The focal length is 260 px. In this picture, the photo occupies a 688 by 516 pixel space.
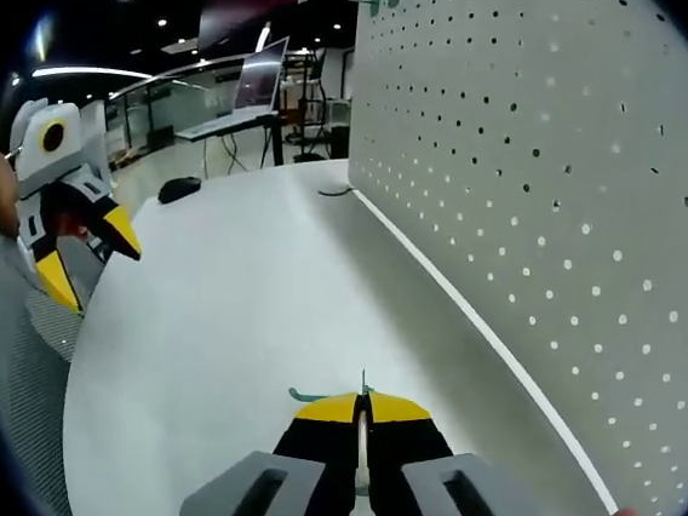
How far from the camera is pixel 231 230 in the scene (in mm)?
324

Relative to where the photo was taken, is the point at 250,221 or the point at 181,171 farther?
the point at 181,171

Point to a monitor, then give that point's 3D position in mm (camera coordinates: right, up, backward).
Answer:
(262,84), at (-260, 537, -627)

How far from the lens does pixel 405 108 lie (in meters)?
0.23

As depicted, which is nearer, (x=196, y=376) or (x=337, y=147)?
(x=196, y=376)

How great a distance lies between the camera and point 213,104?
15.272ft

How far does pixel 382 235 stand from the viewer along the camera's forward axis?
314mm

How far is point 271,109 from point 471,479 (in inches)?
30.90

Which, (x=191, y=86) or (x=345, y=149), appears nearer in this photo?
(x=345, y=149)

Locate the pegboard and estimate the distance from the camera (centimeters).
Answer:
[554,156], 10.5 centimeters

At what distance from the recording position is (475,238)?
189 mm

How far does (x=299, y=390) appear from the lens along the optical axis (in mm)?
156

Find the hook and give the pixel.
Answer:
(315,397)

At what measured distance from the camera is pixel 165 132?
451.9cm

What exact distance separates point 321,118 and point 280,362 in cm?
507.8

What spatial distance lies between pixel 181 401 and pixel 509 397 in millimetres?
244

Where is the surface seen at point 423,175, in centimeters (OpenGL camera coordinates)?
(7.8, 8.4, -23.8)

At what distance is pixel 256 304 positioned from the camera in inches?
8.61

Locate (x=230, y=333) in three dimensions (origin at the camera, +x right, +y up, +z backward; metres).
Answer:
(-0.095, -0.061, -0.192)

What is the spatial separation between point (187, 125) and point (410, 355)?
22.061 feet
